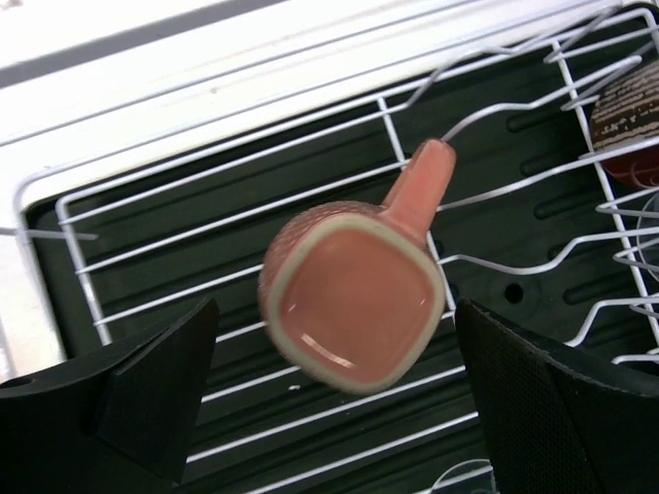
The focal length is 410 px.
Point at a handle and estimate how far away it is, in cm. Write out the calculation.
Pixel: (413, 200)
Endpoints: (397, 179), (441, 197)
Apparent size = √((441 − 397)² + (197 − 179)²) = 48 px
Real size ≈ 1.7 cm
Depth = focal length × real size / apparent size = 410 × 1.7 / 48 = 14.5 cm
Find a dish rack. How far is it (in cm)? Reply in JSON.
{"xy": [291, 412], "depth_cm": 24.3}
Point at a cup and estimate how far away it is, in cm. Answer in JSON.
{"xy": [351, 282], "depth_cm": 12.2}
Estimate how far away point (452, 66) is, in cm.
25.7
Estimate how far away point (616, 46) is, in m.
0.262
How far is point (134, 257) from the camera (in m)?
0.241
